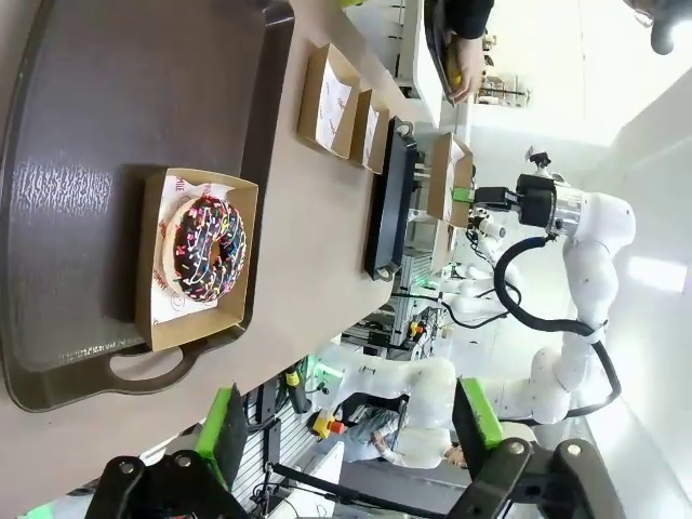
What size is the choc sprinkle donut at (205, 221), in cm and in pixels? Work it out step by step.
True size ≈ 8.8 cm
Opposite edges: (192, 299), (217, 199)
Size in the image = √((217 - 192)² + (299 - 199)²) = 103 px
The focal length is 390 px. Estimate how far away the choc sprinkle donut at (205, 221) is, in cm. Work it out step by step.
Depth = focal length · true size / size in the image = 390 · 8.8 / 103 = 33.3 cm
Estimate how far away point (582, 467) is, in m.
0.078
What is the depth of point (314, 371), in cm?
107.4
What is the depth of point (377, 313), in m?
2.768
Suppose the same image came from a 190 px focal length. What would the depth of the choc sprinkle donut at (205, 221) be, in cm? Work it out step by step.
Depth = focal length · true size / size in the image = 190 · 8.8 / 103 = 16.2 cm
